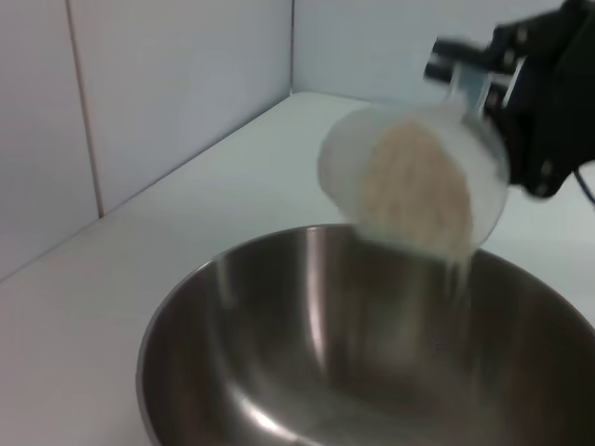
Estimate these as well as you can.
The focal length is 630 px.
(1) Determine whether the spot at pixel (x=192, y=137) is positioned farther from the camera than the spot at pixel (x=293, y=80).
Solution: Nope
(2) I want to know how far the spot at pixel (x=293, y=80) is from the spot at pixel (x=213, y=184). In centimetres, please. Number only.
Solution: 29.6
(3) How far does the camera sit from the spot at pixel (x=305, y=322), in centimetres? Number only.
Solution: 40.2
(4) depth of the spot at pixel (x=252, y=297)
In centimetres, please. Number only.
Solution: 38.2
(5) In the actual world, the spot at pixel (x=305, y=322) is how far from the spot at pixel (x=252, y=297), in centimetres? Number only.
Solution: 4.3
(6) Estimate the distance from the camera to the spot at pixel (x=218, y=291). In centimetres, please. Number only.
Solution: 36.3
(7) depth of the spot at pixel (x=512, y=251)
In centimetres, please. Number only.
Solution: 53.2
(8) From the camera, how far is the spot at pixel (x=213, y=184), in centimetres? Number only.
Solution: 62.2
